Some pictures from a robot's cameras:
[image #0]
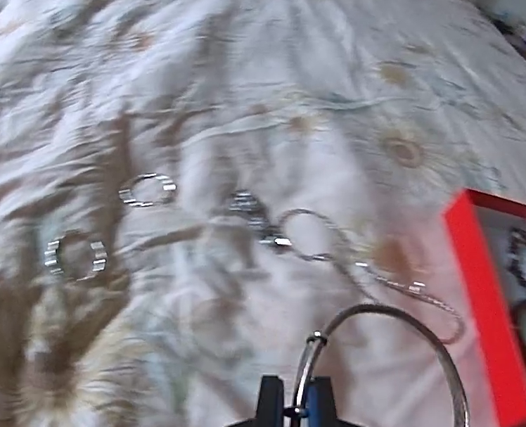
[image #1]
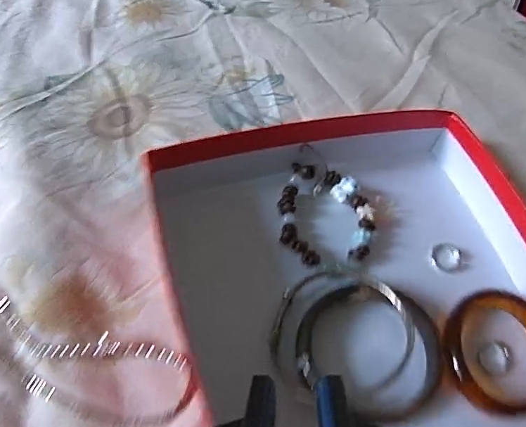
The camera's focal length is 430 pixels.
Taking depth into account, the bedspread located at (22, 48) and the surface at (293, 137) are 13.9 in apart.
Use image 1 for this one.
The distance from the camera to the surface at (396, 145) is 10.9 in.
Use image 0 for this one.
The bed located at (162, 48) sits 18.6 in from the camera.
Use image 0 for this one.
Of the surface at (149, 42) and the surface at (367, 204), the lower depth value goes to the surface at (367, 204).
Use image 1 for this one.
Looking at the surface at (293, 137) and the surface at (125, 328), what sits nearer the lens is the surface at (125, 328).
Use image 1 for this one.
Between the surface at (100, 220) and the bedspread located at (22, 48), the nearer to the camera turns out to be the surface at (100, 220).
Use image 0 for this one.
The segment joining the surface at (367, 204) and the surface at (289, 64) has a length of 10.3 in.
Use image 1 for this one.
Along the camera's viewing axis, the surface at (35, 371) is 7.6 in out.
